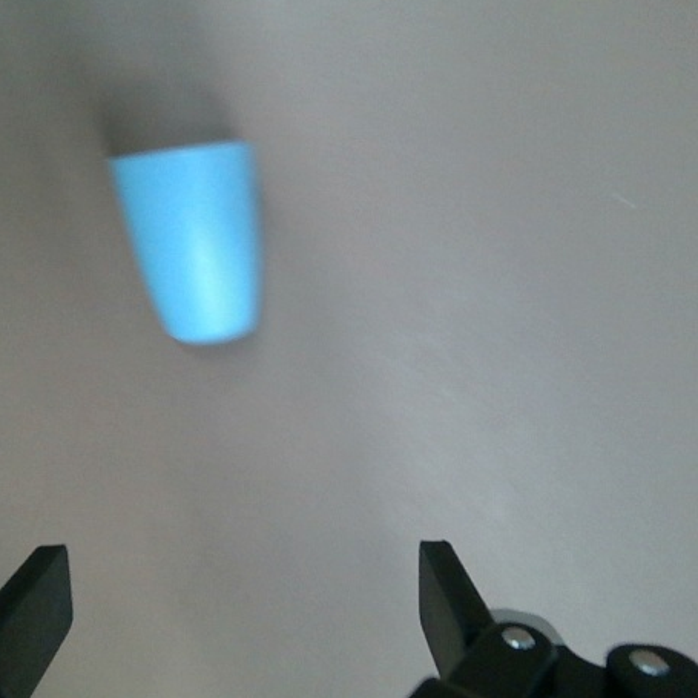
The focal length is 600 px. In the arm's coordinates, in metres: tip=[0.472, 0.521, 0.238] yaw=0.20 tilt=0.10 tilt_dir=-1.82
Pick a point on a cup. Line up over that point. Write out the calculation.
Cup: pixel (189, 241)
Going straight down, the gripper lands at: (280, 351)
Offset right in the image: about -0.051 m
Offset up in the image: about 0.074 m
Image right, in the arm's axes = (cos(yaw), sin(yaw)) = (cos(0.20), sin(0.20)) = (0.980, 0.199)
Image up, in the arm's axes = (-sin(yaw), cos(yaw)) = (-0.199, 0.980)
Move = offset right * image right + offset up * image up = -0.051 * (0.980, 0.199) + 0.074 * (-0.199, 0.980) = (-0.065, 0.062) m
New position = tip + move = (0.472, 0.521) + (-0.065, 0.062) = (0.407, 0.583) m
Length of the move = sqrt((-0.065)^2 + 0.062^2) = 0.090 m
Lined up before the move (within 0.02 m)? 0.090 >= 0.02, so no
